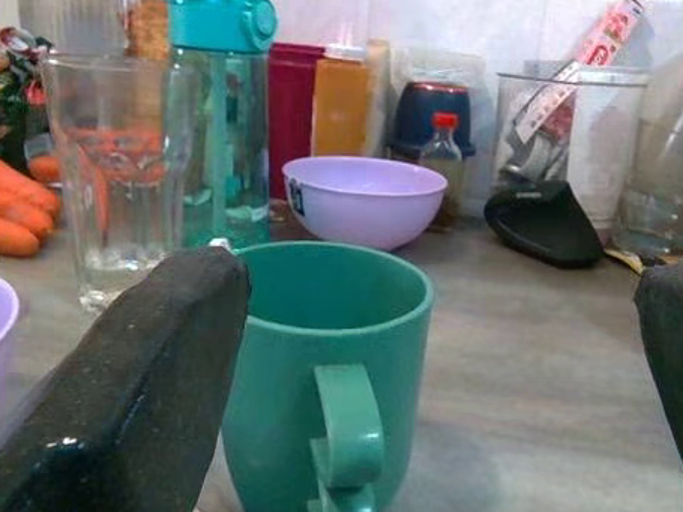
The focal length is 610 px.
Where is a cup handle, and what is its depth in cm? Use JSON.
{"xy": [349, 455], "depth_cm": 16.0}
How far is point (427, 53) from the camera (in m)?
0.627
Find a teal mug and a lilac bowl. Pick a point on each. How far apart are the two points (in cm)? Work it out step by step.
Teal mug: pixel (321, 406), depth ≈ 18.2 cm
Lilac bowl: pixel (355, 200), depth ≈ 46.7 cm
Gap across the image ≈ 8.5 cm
Depth gap = 46.7 - 18.2 = 28.5 cm
Distance = √(gap across the image² + depth gap²) = √(8.5² + 28.5²) = 29.7 cm
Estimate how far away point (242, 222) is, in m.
0.447
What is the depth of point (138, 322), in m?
0.070
